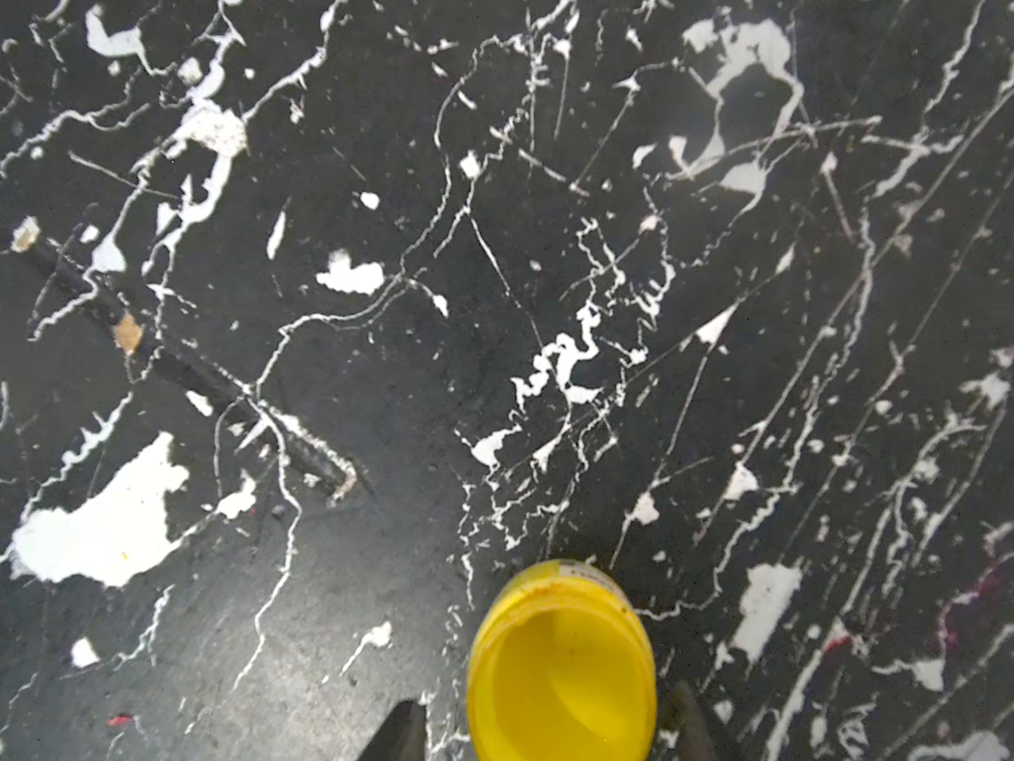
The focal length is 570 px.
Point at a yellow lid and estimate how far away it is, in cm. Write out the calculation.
Location: (570, 743)
Endpoints: (467, 687), (655, 687)
Span in the image = 655 - 467 = 188 px
Real span ≈ 3.0 cm
Distance from the camera = focal length · real span / span in the image = 570 · 3.0 / 188 = 9.1 cm
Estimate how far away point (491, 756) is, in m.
0.090
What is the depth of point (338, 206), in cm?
12.9
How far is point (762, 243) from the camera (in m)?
0.127
